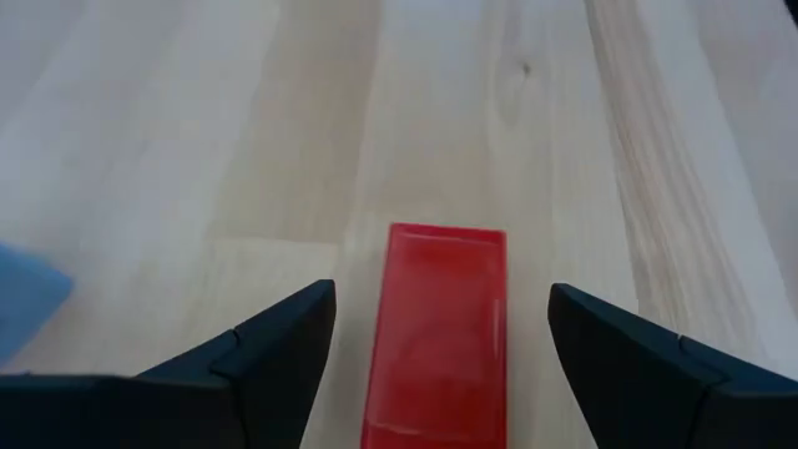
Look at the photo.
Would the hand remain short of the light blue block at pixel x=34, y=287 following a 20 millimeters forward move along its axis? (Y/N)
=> N
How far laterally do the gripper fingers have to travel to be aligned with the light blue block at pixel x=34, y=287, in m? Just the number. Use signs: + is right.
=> -0.118
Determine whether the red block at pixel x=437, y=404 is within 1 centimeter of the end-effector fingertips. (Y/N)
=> N
